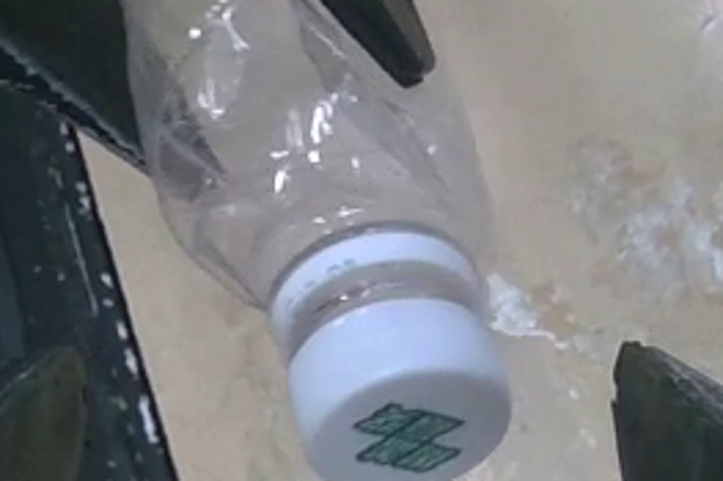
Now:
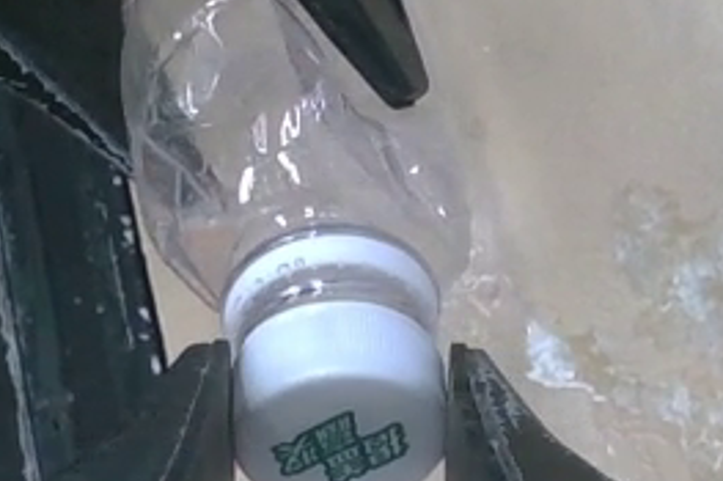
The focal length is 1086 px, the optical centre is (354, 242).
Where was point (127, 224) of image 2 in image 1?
[83, 190]
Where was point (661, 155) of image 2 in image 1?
[612, 108]
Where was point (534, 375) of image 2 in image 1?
[497, 325]
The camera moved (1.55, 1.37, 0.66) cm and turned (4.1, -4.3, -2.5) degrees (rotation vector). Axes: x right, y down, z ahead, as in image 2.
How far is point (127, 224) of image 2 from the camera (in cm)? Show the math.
Match in image 1: (83, 190)
Lens distortion: small
Without the rotation = (83, 190) rotated by (-4.1, 4.3, 2.5) degrees = (169, 258)
Disparity in x = 169 − 127 = 42 px
Pixels from centre = 169 − 354 = -185 px
Depth = (focal length × move right − pixels from centre × move ahead) ÷ disparity = (1086 × 1.55 − (-185) × 0.66) ÷ 42 = (1683.3 − (-122.1)) ÷ 42 = 1805.4 ÷ 42 = 43.0 cm
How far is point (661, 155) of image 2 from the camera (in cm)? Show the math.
Match in image 1: (612, 108)
Lens distortion: small
Without the rotation = (612, 108) rotated by (-4.1, 4.3, 2.5) degrees = (702, 198)
Disparity in y = 198 − 155 = 43 px
Pixels from centre = 198 − 242 = -44 px
Depth = (focal length × move down − pixels from centre × move ahead) ÷ disparity = (1086 × 1.37 − (-44) × 0.66) ÷ 43 = (1487.82 − (-29.04)) ÷ 43 = 1516.86 ÷ 43 = 35.3 cm
